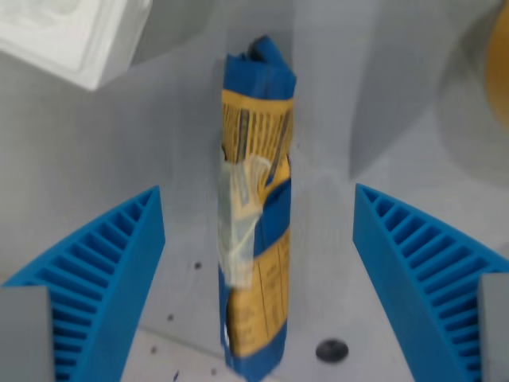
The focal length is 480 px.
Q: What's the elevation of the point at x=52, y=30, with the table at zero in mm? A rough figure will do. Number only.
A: 46
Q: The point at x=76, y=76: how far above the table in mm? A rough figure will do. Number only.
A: 46
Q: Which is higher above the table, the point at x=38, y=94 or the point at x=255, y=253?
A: point at x=255, y=253
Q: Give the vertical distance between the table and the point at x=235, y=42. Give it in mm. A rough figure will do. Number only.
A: 0
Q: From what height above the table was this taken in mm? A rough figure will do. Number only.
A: 201
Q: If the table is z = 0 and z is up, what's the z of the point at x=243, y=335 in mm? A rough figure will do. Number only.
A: 36
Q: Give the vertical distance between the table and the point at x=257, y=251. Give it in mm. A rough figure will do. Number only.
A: 33
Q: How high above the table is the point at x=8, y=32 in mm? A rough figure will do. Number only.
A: 47
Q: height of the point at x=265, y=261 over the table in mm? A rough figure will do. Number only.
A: 30
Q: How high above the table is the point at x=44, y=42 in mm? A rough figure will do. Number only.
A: 47
